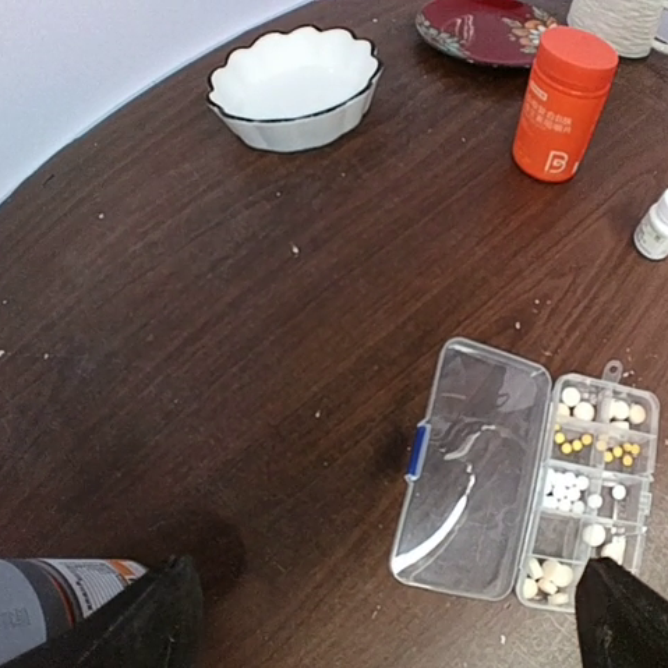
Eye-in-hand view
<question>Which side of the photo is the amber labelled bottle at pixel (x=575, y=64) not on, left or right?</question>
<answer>left</answer>
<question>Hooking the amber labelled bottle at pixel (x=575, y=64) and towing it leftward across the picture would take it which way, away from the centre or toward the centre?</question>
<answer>toward the centre</answer>
